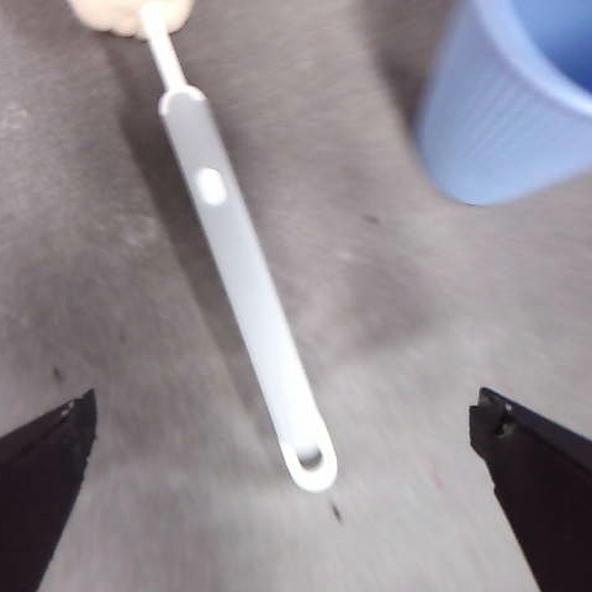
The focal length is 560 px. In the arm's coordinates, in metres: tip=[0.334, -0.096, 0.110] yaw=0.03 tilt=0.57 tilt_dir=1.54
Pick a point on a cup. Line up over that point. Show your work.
Cup: at (537, 100)
Where the gripper would land: (278, 413)
Gap right in the picture: about 0.068 m
Gap up in the picture: about 0.082 m
Picture right, in the arm's axes = (cos(yaw), sin(yaw)) = (cos(0.03), sin(0.03)) = (1.000, 0.030)
Picture up, in the arm's axes = (-sin(yaw), cos(yaw)) = (-0.030, 1.000)
Move = gap right * picture right + gap up * picture up = 0.068 * (1.000, 0.030) + 0.082 * (-0.030, 1.000) = (0.066, 0.084) m
Target = tip + move = (0.334, -0.096) + (0.066, 0.084) = (0.400, -0.012) m
Distance to move = sqrt(0.066^2 + 0.084^2) = 0.107 m
Already lined up (within 0.02 m)? 0.107 >= 0.02, so no
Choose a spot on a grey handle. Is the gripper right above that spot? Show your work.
Grey handle: at (241, 284)
Where the gripper would land: (278, 413)
Gap right in the picture: about -0.014 m
Gap up in the picture: about 0.050 m
Picture right, in the arm's axes = (cos(yaw), sin(yaw)) = (cos(0.03), sin(0.03)) = (1.000, 0.030)
Picture up, in the arm's axes = (-sin(yaw), cos(yaw)) = (-0.030, 1.000)
Move = gap right * picture right + gap up * picture up = -0.014 * (1.000, 0.030) + 0.050 * (-0.030, 1.000) = (-0.015, 0.050) m
Target = tip + move = (0.334, -0.096) + (-0.015, 0.050) = (0.319, -0.046) m
Distance to move = sqrt((-0.015)^2 + 0.050^2) = 0.052 m
Lined up (within 0.02 m)? 0.052 >= 0.02, so no
